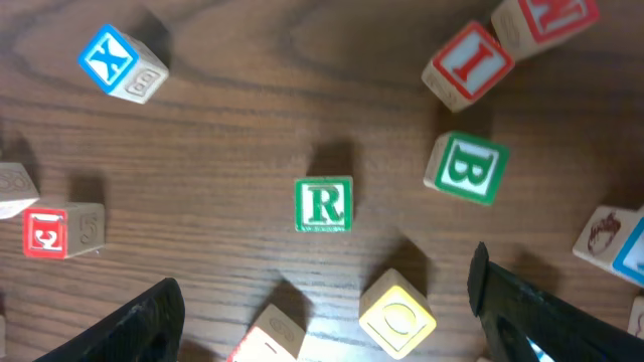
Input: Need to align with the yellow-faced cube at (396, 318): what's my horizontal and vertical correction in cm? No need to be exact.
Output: right: 4; down: 7
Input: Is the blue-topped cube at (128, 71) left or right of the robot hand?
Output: left
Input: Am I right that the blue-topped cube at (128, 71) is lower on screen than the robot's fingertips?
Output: no
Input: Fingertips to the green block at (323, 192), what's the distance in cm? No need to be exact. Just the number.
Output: 8
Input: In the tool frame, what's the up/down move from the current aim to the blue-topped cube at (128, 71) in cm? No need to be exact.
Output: up: 5
